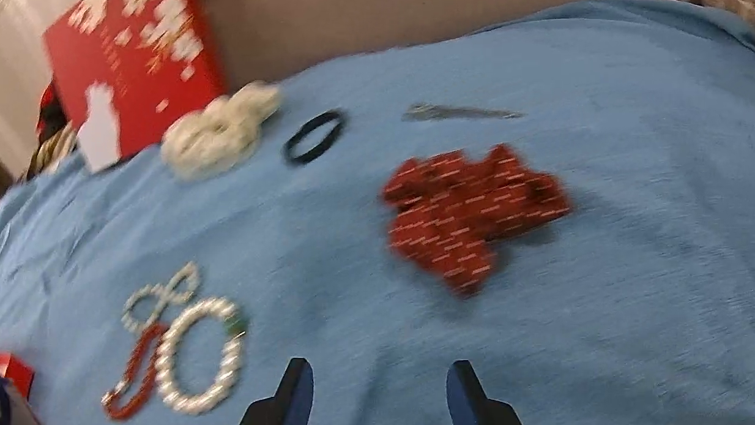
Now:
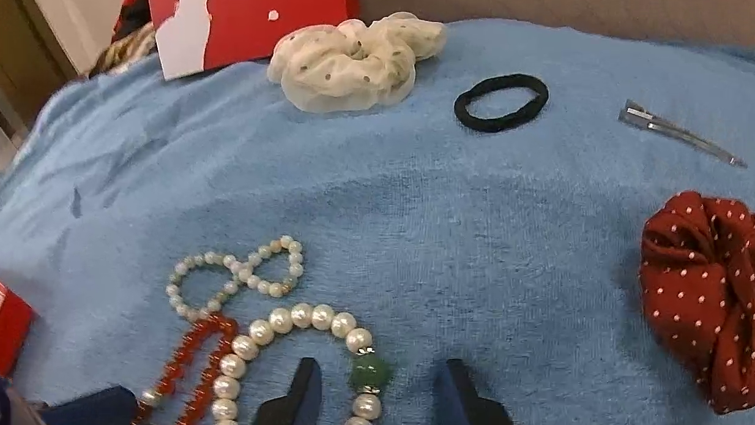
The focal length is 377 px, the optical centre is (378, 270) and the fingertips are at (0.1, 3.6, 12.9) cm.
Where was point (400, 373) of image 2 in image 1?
[253, 321]
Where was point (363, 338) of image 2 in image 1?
[232, 308]
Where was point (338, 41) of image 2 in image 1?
[205, 122]
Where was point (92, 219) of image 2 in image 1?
[62, 293]
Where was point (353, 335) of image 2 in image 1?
[226, 307]
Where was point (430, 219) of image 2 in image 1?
[267, 230]
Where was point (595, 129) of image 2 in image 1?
[384, 134]
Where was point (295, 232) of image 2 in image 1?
[194, 259]
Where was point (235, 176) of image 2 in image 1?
[154, 235]
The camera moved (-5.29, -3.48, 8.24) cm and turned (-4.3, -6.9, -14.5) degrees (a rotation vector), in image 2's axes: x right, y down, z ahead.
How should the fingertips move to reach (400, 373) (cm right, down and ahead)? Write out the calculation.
In image 1: (253, 321)
Lens distortion: small
With the camera's turn undone = (253, 321) rotated by (4.3, 6.9, 14.5) degrees = (297, 265)
Parallax in y = 265 - 373 = -108 px
Pixels from centre = 265 - 270 = -5 px
Depth = (focal length * move down - pixels from centre * move ahead) / parallax = (377 * (-3.48) - (-5) * 8.24) / (-108) = (-1311.96 - (-41.2)) / (-108) = -1270.76 / (-108) = 11.8 cm
Right of the camera = (x - centre x) * depth / focal length = (400 - 378) * 11.8 / 377 = 0.7 cm
Down from the camera = (y - centre y) * depth / focal length = (373 - 270) * 11.8 / 377 = 3.2 cm
From the fingertips = (right, down, depth) - fingertips = (0.7, 3.2, 11.8) - (0.1, 3.6, 12.9) = (0.6, -0.4, -1.1) cm
Would the fingertips close on that exact spot? yes
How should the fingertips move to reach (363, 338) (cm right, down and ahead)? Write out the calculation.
In image 1: (232, 308)
Lens distortion: small
With the camera's turn undone = (232, 308) rotated by (4.3, 6.9, 14.5) degrees = (281, 248)
Parallax in y = 248 - 338 = -90 px
Pixels from centre = 248 - 270 = -22 px
Depth = (focal length * move down - pixels from centre * move ahead) / parallax = (377 * (-3.48) - (-22) * 8.24) / (-90) = (-1311.96 - (-181.28)) / (-90) = -1130.68 / (-90) = 12.6 cm
Right of the camera = (x - centre x) * depth / focal length = (363 - 378) * 12.6 / 377 = -0.5 cm
Down from the camera = (y - centre y) * depth / focal length = (338 - 270) * 12.6 / 377 = 2.3 cm
From the fingertips = (right, down, depth) - fingertips = (-0.5, 2.3, 12.6) - (0.1, 3.6, 12.9) = (-0.6, -1.3, -0.3) cm
Would the fingertips close on that exact spot? maybe
